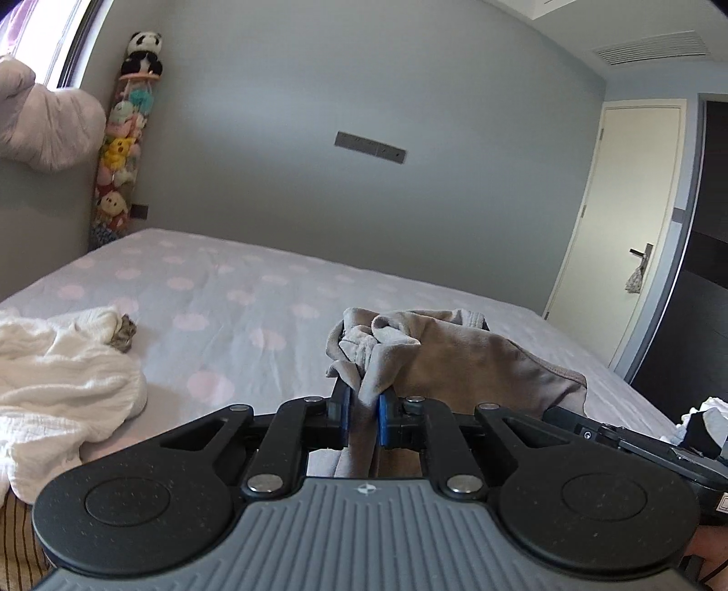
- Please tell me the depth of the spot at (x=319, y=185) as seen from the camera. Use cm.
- ~188.6 cm.
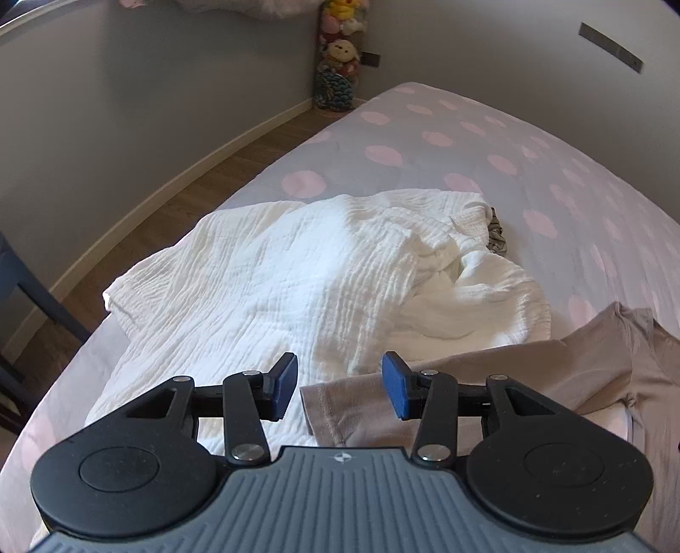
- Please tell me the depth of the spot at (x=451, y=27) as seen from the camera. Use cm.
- ~124.3 cm.
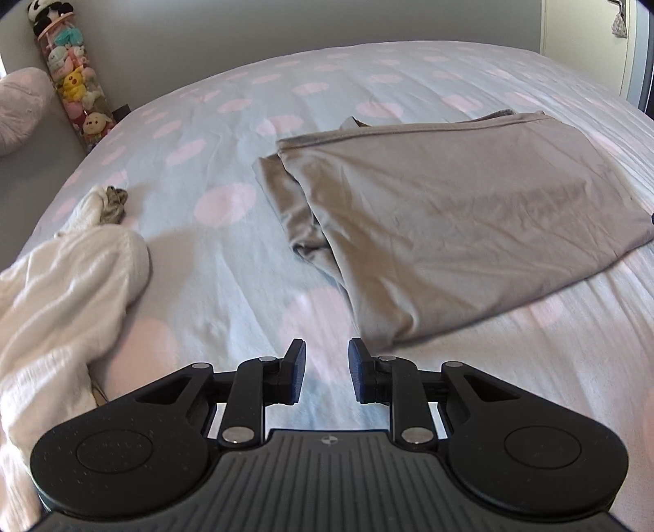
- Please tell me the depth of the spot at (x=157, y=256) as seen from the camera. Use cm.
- ~26.8 cm.
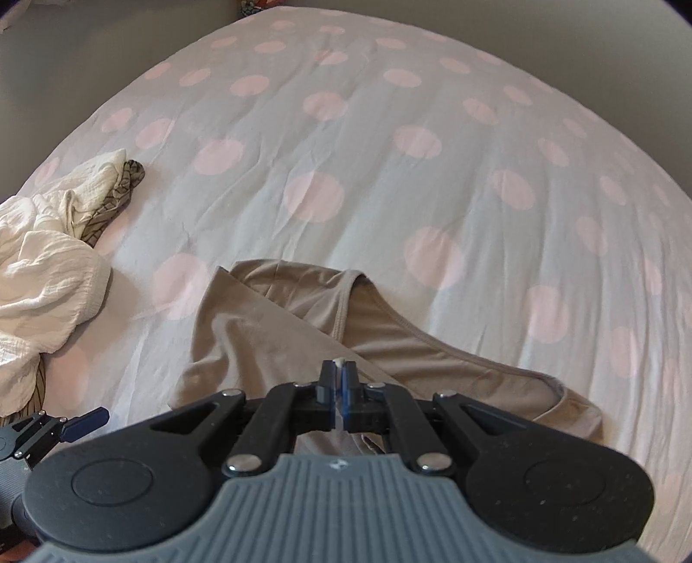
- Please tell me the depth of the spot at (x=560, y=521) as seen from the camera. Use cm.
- ~3.4 cm.
